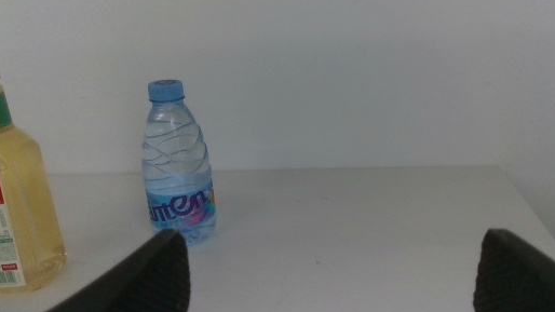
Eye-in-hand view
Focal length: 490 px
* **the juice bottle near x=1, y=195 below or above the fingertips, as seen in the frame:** above
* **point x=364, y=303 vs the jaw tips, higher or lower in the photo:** lower
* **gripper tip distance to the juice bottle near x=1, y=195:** 37 cm
